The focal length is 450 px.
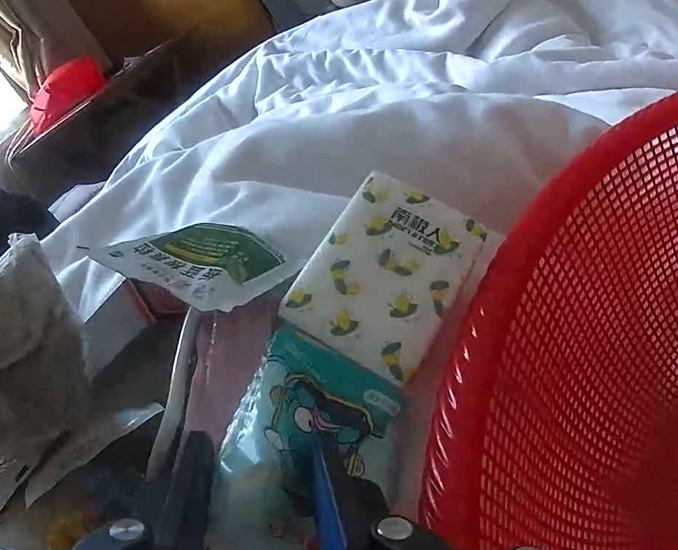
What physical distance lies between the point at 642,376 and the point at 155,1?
7.796ft

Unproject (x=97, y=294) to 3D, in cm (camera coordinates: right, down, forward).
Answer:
(-14.1, 0.9, 23.4)

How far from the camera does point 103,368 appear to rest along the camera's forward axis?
19.9 cm

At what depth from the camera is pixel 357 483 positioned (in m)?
0.094

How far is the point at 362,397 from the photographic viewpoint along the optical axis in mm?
136

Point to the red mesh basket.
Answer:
(658, 392)

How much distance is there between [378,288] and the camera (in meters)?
0.160

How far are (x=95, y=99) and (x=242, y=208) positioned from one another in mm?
1513

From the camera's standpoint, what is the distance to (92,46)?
1.930 meters

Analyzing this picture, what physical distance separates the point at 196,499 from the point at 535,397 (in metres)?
0.124

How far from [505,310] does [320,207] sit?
99mm

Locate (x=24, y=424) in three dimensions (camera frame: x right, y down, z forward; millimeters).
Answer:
(-124, 58, 138)

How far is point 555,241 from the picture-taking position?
6.82 inches

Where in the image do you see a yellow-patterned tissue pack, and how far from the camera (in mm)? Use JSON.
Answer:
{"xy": [396, 269], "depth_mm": 165}

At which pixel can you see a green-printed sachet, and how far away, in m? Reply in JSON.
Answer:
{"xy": [189, 259], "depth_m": 0.178}

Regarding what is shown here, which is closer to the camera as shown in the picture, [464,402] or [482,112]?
[464,402]

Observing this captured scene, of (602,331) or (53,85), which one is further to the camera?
(53,85)

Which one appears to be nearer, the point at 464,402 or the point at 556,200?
the point at 464,402

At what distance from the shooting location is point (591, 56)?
0.423 m

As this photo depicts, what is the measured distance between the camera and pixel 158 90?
5.326 feet
